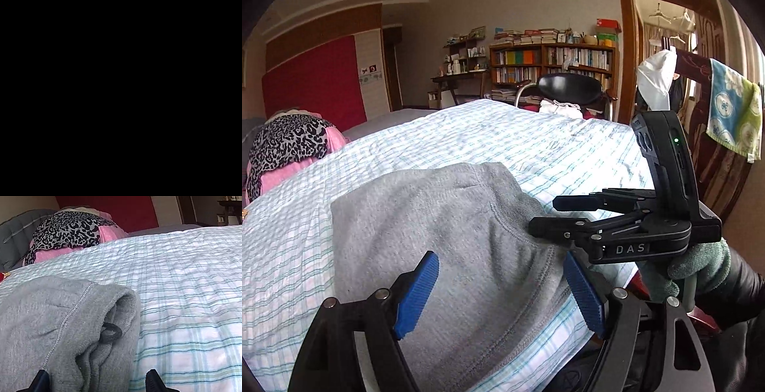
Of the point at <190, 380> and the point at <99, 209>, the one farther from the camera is the point at <99, 209>.
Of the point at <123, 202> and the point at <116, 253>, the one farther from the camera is the point at <123, 202>.
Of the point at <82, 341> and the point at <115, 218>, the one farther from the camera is the point at <115, 218>.
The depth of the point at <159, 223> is 3.66 meters.
